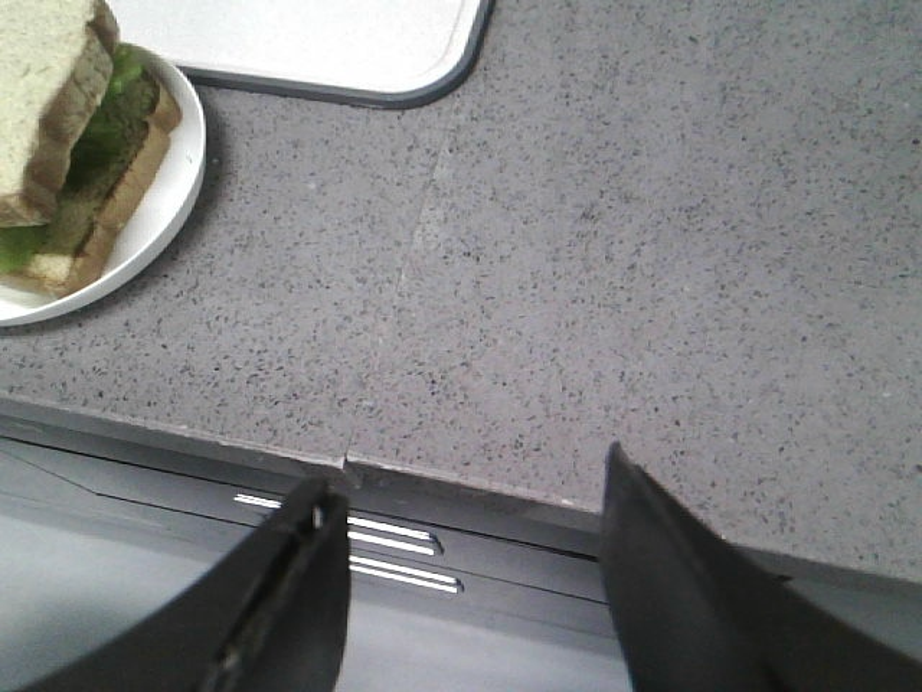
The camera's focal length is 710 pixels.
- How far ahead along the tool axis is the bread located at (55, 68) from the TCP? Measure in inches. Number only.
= 9.6
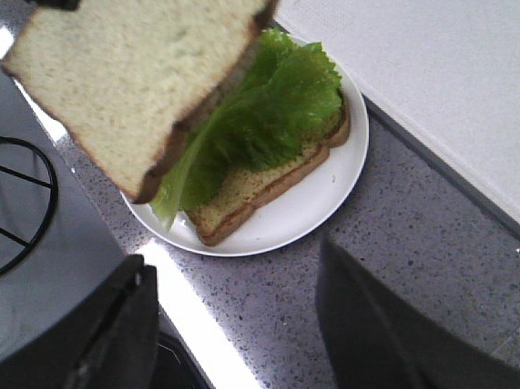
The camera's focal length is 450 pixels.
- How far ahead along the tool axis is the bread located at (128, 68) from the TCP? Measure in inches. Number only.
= 4.5
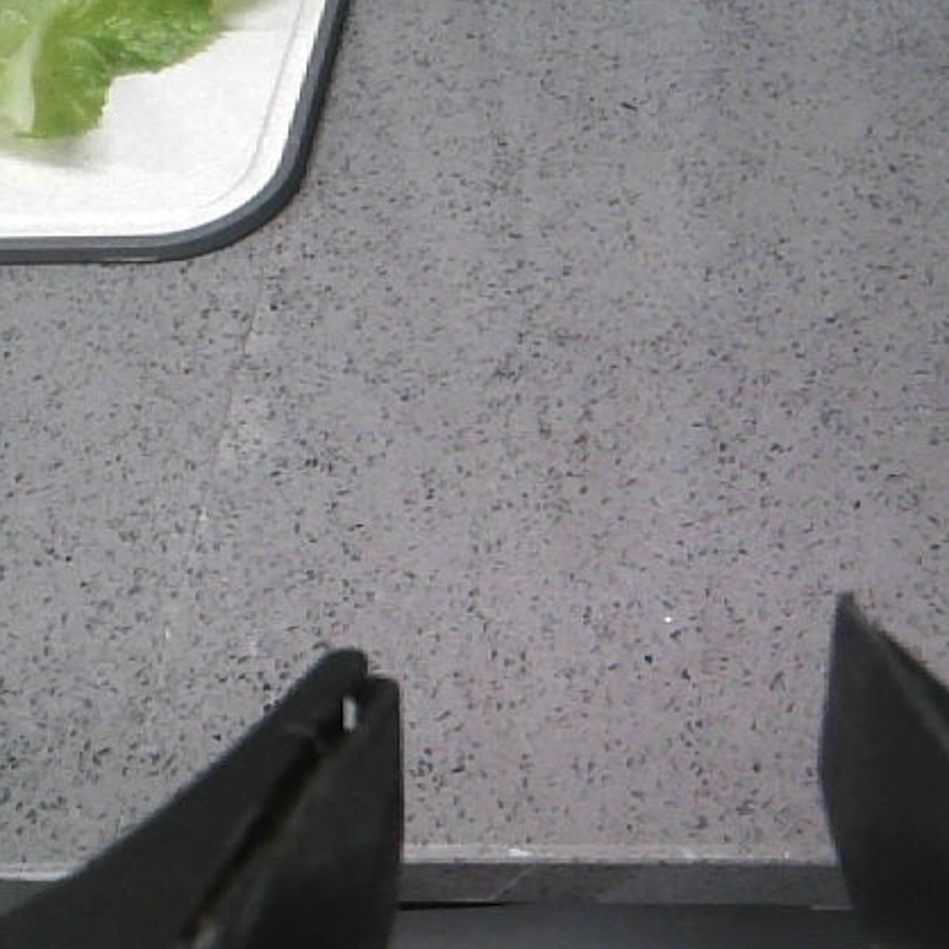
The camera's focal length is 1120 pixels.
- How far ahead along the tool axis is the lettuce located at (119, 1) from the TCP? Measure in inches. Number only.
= 14.6
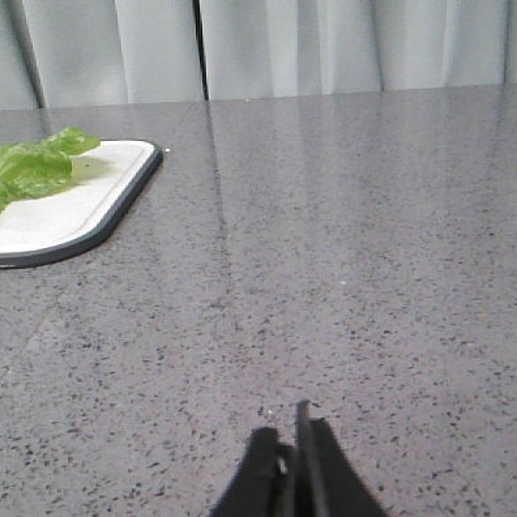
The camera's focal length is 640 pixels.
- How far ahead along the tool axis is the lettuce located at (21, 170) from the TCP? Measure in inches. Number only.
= 14.5
